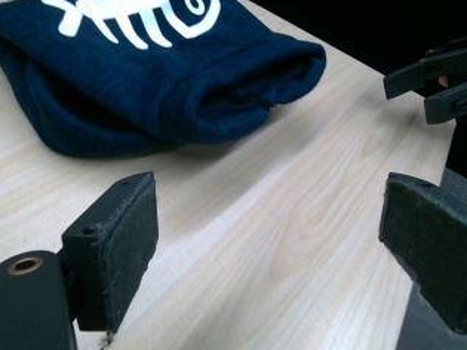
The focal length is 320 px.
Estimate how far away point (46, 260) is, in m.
0.06
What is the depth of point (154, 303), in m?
0.15
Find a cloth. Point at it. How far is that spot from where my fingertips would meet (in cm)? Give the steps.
Where the fingertips would meet: pixel (269, 193), depth ≈ 11.4 cm
Cloth: pixel (150, 76), depth ≈ 19.0 cm
Forward = object depth − fingertip depth = 19.0 − 11.4 = 7.6 cm
Right of the fingertips ≈ -6.4 cm
Down from the fingertips ≈ -6.4 cm
Distance = √(forward² + right² + down²) = √(7.6² + (-6.4)² + (-6.4)²) = 11.8 cm
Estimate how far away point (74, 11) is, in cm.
20.7
